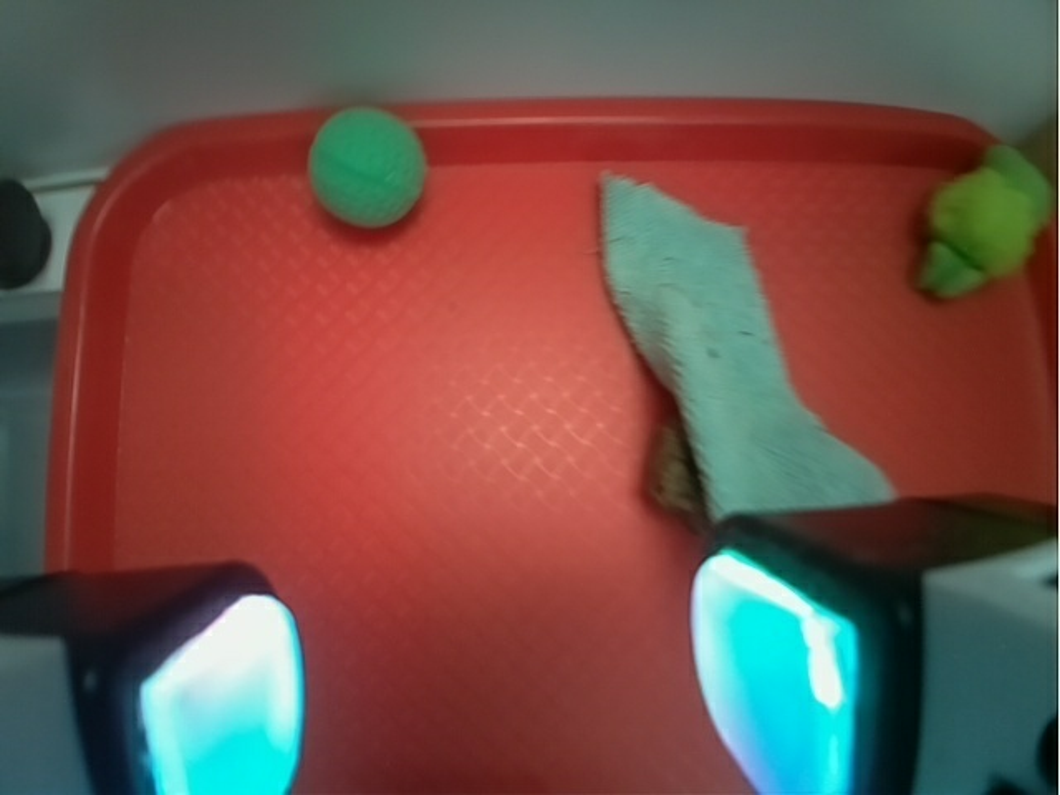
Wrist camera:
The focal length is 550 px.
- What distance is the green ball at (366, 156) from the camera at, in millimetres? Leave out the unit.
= 186
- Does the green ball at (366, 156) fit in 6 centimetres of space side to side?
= yep
